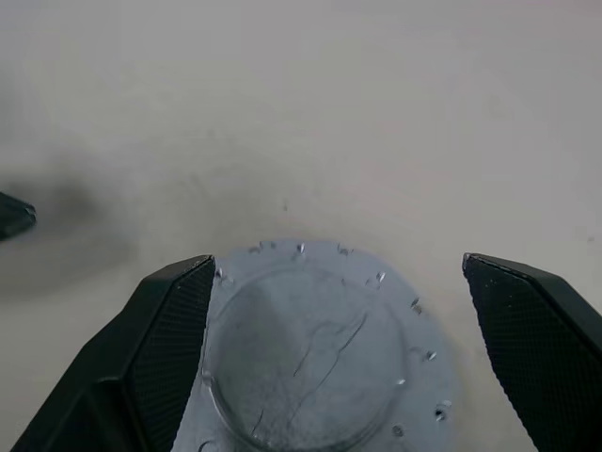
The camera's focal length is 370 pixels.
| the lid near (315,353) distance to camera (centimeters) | 12 |
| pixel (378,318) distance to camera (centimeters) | 13 |
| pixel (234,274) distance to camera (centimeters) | 14 |
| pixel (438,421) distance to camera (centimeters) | 11 |
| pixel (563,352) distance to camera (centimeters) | 6 |
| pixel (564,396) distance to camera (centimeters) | 6 |
